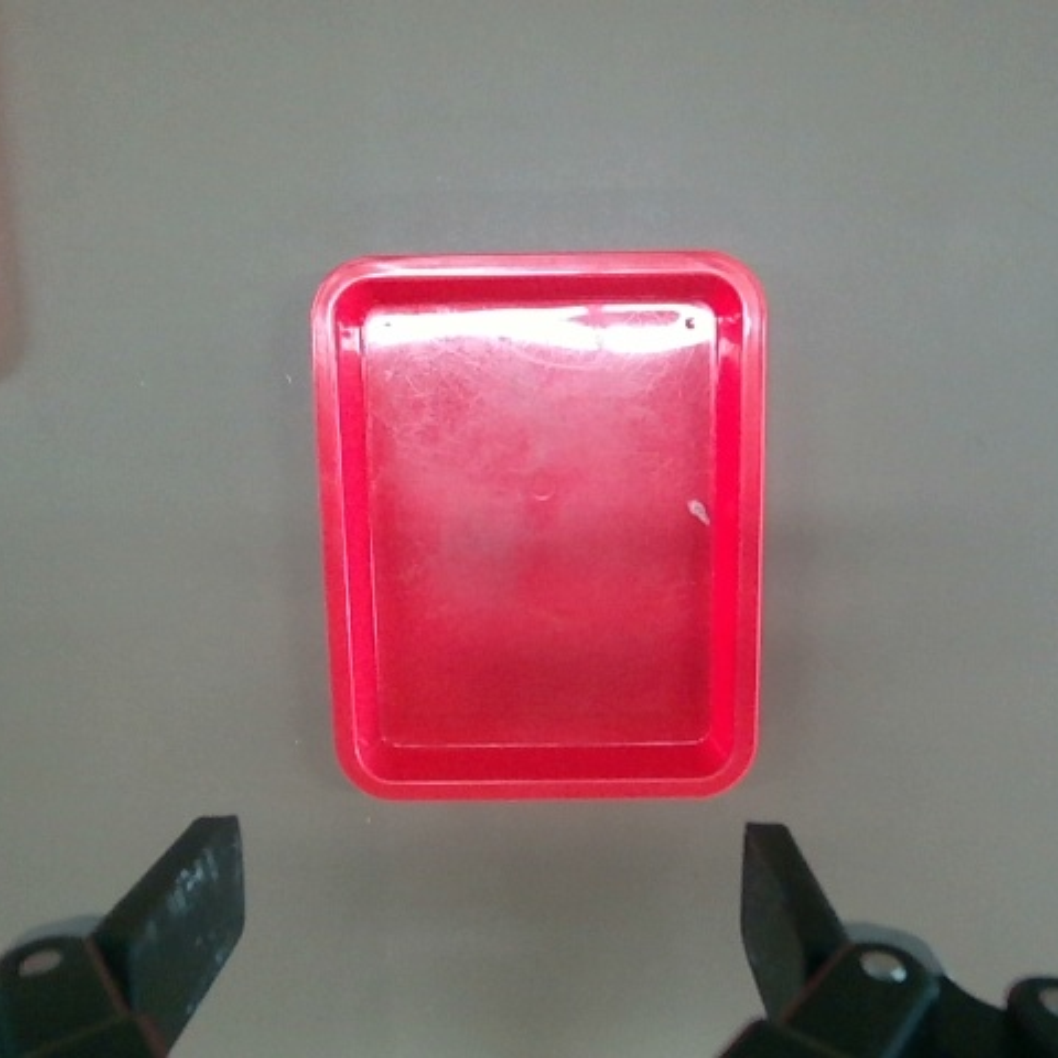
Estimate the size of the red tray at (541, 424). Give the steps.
True size ≈ 33.0 cm
Edge pixels: (537, 256), (546, 796)
Size in pixels = √((546 - 537)² + (796 - 256)²) = 540 px
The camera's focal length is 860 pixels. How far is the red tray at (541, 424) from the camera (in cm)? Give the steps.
Depth = focal length · true size / size in pixels = 860 · 33.0 / 540 = 52.6 cm
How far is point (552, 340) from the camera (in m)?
0.523
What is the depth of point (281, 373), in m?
0.531
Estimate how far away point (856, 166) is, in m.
0.508
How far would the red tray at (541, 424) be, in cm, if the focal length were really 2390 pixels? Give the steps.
Depth = focal length · true size / size in pixels = 2390 · 33.0 / 540 = 146.1 cm
